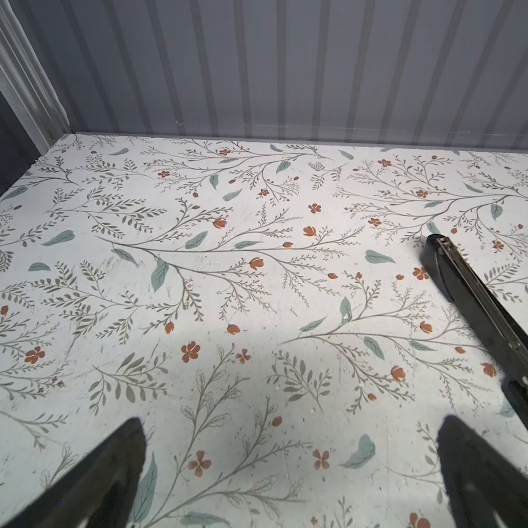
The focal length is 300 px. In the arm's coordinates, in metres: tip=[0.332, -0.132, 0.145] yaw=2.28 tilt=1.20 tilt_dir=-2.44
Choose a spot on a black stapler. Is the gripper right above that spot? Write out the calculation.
Black stapler: pixel (508, 348)
Where the gripper would land: (284, 496)
Gap right in the picture ≈ 0.177 m
Gap up in the picture ≈ 0.084 m
Picture right, in the arm's axes = (cos(yaw), sin(yaw)) = (cos(2.28), sin(2.28)) = (-0.651, 0.759)
Picture up, in the arm's axes = (-sin(yaw), cos(yaw)) = (-0.759, -0.651)
Move = gap right × picture right + gap up × picture up = 0.177 × (-0.651, 0.759) + 0.084 × (-0.759, -0.651) = (-0.179, 0.080) m
New position = tip + move = (0.332, -0.132) + (-0.179, 0.080) = (0.153, -0.052) m
Length of the move = √((-0.179)² + 0.080²) = 0.196 m
Lined up (within 0.02 m)? 0.196 ≥ 0.02, so no
